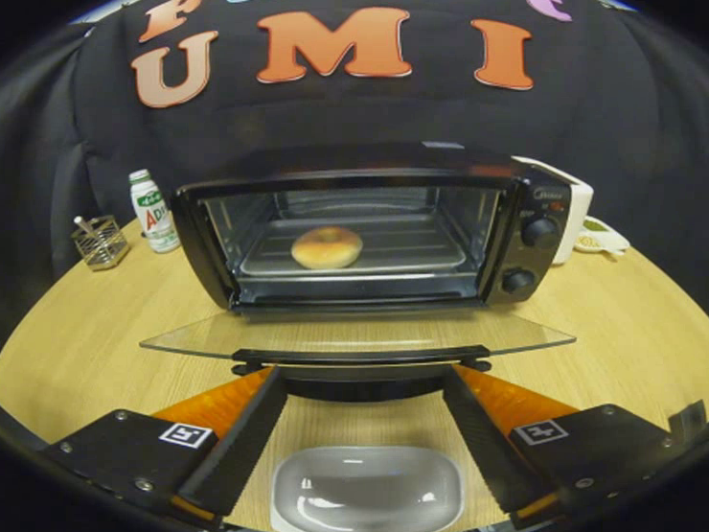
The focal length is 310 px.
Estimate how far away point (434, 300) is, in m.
0.333
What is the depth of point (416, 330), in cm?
33.6
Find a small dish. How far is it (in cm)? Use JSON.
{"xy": [602, 240], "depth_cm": 50.0}
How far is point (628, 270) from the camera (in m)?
0.417
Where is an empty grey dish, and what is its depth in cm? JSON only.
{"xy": [367, 491], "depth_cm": 17.3}
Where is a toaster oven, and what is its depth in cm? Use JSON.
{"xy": [372, 234], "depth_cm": 39.6}
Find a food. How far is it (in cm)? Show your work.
Pixel: (327, 248)
Endpoints: (291, 248), (361, 248)
Span in pixels = 361 - 291 = 70 px
Real span ≈ 7.3 cm
Distance = focal length · real span / span in pixels = 310 · 7.3 / 70 = 32.3 cm
